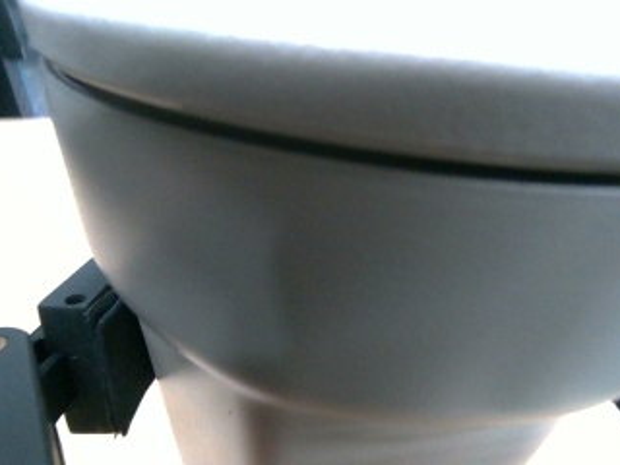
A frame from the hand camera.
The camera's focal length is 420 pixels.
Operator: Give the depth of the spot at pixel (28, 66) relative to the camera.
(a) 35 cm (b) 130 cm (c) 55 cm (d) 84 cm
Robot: (b)
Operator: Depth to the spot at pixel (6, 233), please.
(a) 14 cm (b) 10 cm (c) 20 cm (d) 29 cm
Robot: (d)
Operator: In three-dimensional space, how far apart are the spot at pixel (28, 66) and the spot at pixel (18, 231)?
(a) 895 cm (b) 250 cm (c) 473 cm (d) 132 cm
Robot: (d)
